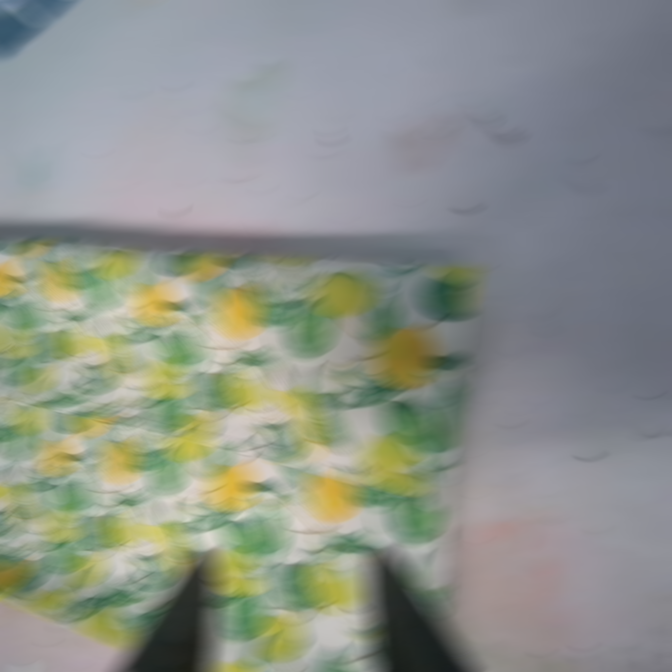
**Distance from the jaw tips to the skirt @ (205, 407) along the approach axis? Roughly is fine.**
The remaining forward travel before the fingers are even with the skirt @ (205, 407) is 11 centimeters.

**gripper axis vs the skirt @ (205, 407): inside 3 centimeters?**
no

